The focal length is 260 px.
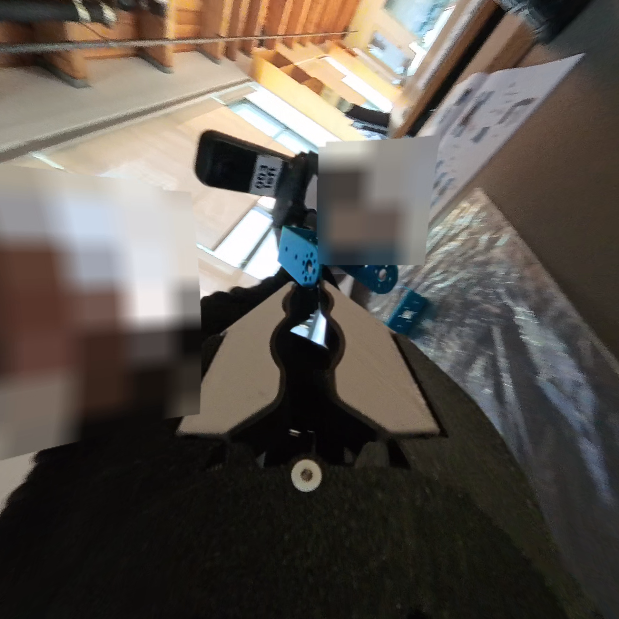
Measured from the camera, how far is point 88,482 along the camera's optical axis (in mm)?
54

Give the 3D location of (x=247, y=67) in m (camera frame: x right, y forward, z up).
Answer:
(-1.038, 4.322, 4.032)

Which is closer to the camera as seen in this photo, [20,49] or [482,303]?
[482,303]

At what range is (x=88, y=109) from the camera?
2278 millimetres

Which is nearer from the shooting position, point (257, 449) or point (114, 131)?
point (257, 449)

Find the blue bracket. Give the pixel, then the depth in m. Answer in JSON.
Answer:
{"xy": [299, 258], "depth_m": 0.155}

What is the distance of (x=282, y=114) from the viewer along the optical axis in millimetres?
4374

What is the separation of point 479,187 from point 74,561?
35.7cm

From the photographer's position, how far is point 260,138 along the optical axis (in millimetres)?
3574

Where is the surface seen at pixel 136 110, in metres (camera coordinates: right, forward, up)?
(-1.701, 2.549, 1.954)

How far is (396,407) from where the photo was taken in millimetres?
69

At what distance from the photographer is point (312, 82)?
15.026 feet

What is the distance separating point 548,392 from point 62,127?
319.0cm

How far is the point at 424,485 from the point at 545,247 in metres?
0.187

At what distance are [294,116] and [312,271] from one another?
5.322m

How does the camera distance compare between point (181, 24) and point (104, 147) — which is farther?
point (181, 24)

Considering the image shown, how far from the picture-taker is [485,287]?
0.194m

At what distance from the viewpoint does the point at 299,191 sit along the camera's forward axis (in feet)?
0.782
